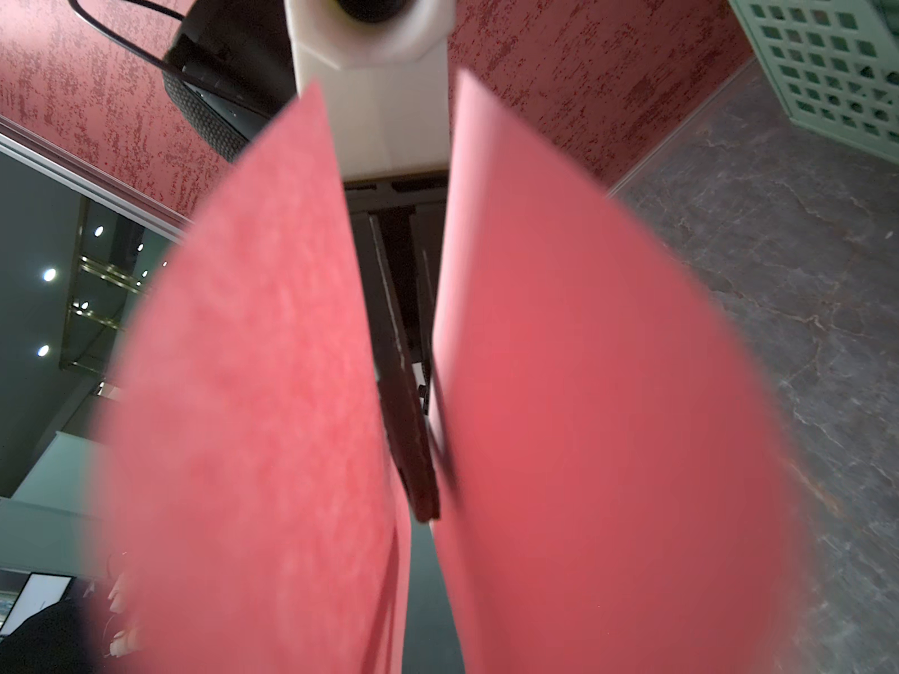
**how much sideways and how much vertical for the gripper to target the green tray rack located at (x=871, y=87)
(Unit: millimeters) No need to be exact. Leave out the unit. Use signs: + is left and down.**
(-305, -111)

**What forward advance puts the fingertips level with the green tray rack located at (x=871, y=87) (millimeters)? No need to be exact. Leave out the unit.**
246

